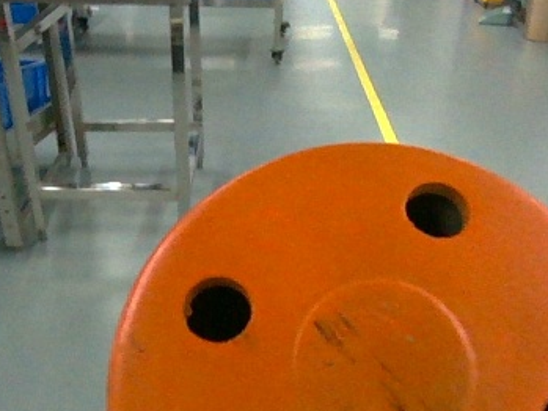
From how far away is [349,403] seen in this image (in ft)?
0.25

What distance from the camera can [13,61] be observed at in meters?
1.71

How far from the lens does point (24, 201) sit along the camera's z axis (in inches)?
88.39

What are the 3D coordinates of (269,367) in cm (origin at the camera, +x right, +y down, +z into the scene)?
(-0.1, 2.1, 7.9)

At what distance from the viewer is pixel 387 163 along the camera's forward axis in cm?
8.7

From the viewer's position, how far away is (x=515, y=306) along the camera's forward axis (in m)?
0.08

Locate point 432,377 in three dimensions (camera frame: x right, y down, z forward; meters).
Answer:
(0.020, 0.021, 0.078)

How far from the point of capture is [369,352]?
0.260ft

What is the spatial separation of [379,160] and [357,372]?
0.03 metres

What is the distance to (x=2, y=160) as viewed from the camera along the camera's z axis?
70.33 inches

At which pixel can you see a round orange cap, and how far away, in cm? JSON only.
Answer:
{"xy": [382, 369], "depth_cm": 7.8}

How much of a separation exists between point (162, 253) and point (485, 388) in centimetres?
4.5

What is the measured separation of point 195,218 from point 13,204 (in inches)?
75.92

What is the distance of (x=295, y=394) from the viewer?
0.08 meters
